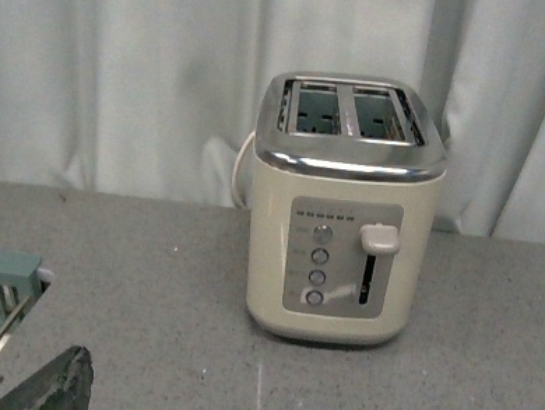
The cream toaster — how wide is it in reality in cm? -> About 14.3 centimetres, judging by the image.
At what distance from the camera does the cream toaster appear in cm? -> Maybe 41.8 centimetres.
